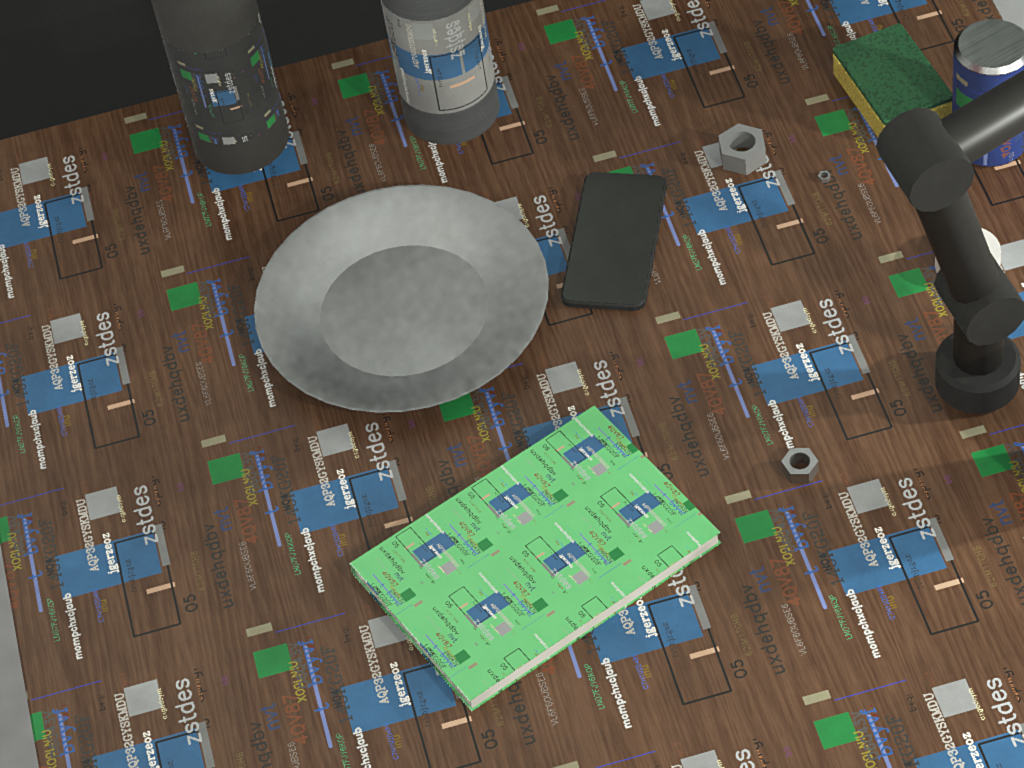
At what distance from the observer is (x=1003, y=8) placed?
11.728 ft

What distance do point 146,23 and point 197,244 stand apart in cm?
51.5

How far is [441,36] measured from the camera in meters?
2.406

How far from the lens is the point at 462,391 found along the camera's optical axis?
2302mm

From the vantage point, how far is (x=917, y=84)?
8.031ft

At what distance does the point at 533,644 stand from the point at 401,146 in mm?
568

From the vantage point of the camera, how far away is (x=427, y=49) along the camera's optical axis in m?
2.418

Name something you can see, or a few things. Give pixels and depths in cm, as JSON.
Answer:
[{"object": "book", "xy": [534, 556], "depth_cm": 220.0}, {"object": "phone", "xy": [614, 241], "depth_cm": 240.6}]

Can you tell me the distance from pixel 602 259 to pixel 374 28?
69.6 cm

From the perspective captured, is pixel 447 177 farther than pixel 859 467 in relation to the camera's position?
Yes

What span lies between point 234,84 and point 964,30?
63.3 centimetres

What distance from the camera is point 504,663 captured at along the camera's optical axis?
84.29 inches

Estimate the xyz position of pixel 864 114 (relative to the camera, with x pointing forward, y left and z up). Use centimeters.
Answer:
(246.9, -31.3, 24.0)

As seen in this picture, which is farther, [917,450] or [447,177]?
[447,177]

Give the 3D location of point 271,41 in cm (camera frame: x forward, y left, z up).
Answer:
(296.9, 25.7, 36.6)

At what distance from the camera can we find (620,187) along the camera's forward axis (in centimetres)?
244.5

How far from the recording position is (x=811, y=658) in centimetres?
213.2
